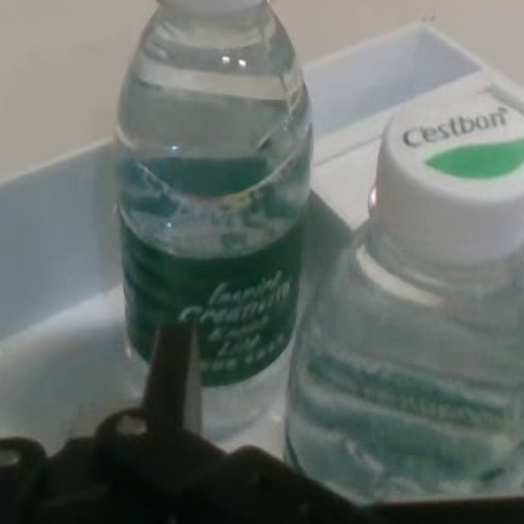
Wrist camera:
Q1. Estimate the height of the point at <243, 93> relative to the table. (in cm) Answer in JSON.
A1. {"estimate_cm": 13.6}

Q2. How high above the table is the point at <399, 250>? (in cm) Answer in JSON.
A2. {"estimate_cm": 15.5}

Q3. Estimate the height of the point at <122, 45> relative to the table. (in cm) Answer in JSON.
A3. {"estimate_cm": 0.0}

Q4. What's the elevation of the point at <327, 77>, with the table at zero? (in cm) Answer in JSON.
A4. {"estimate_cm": 6.6}

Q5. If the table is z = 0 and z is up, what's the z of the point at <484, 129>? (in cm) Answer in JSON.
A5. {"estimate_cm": 17.6}

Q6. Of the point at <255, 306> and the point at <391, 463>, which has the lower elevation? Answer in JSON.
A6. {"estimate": "point at <255, 306>"}

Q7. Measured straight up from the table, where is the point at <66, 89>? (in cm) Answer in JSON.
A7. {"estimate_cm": 0.0}

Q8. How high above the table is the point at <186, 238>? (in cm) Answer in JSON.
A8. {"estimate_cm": 9.1}

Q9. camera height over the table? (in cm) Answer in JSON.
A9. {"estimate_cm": 28.4}

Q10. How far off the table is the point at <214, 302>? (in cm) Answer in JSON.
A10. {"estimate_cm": 6.7}

